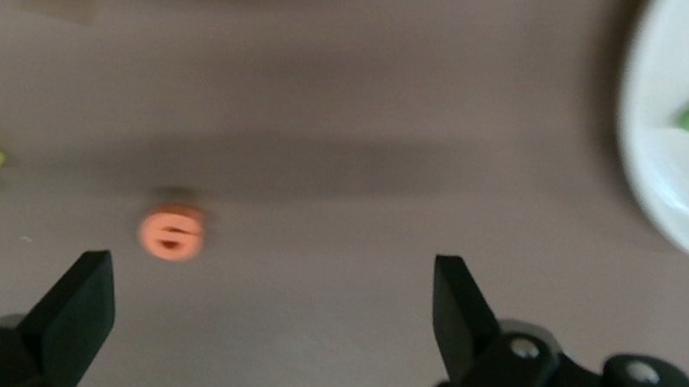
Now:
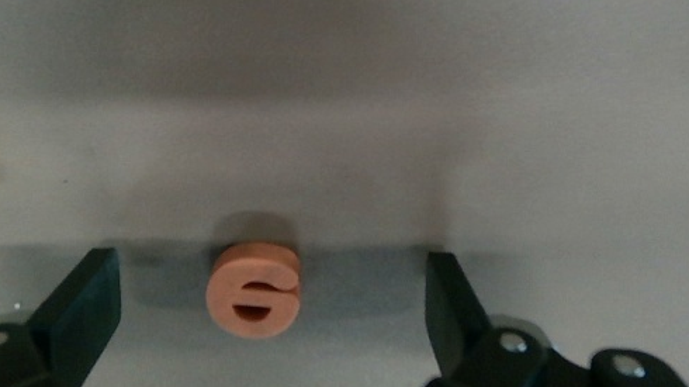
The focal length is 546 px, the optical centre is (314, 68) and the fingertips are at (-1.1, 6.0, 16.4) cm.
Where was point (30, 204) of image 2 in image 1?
[37, 180]
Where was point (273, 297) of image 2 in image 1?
[184, 237]
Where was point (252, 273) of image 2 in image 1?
[170, 222]
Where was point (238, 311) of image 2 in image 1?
[161, 243]
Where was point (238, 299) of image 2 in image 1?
[161, 236]
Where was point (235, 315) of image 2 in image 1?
[160, 246]
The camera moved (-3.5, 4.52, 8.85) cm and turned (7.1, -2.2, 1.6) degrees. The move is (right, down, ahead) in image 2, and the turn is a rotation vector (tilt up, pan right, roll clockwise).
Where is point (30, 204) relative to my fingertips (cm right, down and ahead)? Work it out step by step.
Same point in image 1: (37, 180)
Lens distortion: small
With the camera's turn undone = (37, 180) rotated by (-7.1, 2.2, -1.6) degrees = (58, 258)
Parallax in y = 258 − 204 = 54 px
Pixels from centre = 258 − 68 = 190 px
Depth = (focal length × move down − pixels from centre × move ahead) ÷ parallax = (546 × 4.52 − 190 × 8.85) ÷ 54 = (2467.92 − 1681.5) ÷ 54 = 786.42 ÷ 54 = 14.6 cm
Right of the camera = (x − centre x) × depth ÷ focal length = (30 − 314) × 14.6 ÷ 546 = -7.6 cm
Down from the camera = (y − centre y) × depth ÷ focal length = (204 − 68) × 14.6 ÷ 546 = 3.6 cm
Offset = (right, down, depth) − fingertips = (-7.6, 3.6, 14.6) − (-1.1, 6.0, 16.4) = (-6.5, -2.4, -1.8) cm
Between the fingers? no
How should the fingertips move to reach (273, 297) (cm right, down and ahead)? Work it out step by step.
Same point in image 1: (184, 237)
Lens distortion: small
With the camera's turn undone = (184, 237) rotated by (-7.1, 2.2, -1.6) degrees = (206, 316)
Parallax in x = 206 − 273 = -67 px
Pixels from centre = 206 − 314 = -108 px
Depth = (focal length × move right − pixels from centre × move ahead) ÷ parallax = (546 × (-3.5) − (-108) × 8.85) ÷ (-67) = (-1911 − (-955.8)) ÷ (-67) = -955.2 ÷ (-67) = 14.3 cm
Right of the camera = (x − centre x) × depth ÷ focal length = (273 − 314) × 14.3 ÷ 546 = -1.1 cm
Down from the camera = (y − centre y) × depth ÷ focal length = (297 − 68) × 14.3 ÷ 546 = 6.0 cm
Offset = (right, down, depth) − fingertips = (-1.1, 6.0, 14.3) − (-1.1, 6.0, 16.4) = (0.0, 0.0, -2.1) cm
Between the fingers? yes
